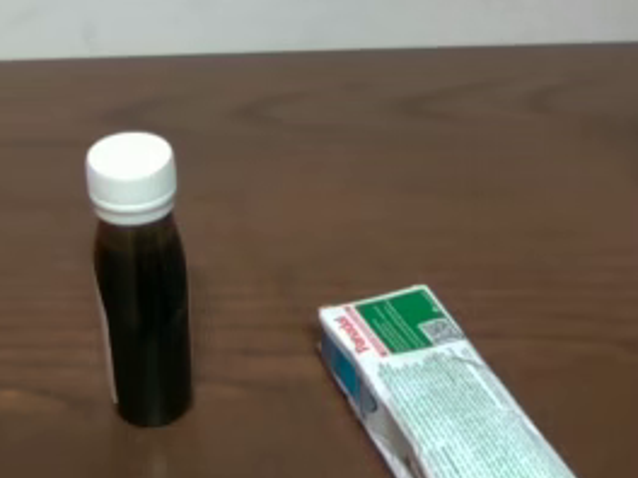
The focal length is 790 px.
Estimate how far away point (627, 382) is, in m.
0.33
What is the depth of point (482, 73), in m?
0.59
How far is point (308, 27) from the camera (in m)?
0.61
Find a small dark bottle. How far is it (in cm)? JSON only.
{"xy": [129, 162], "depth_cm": 25.9}
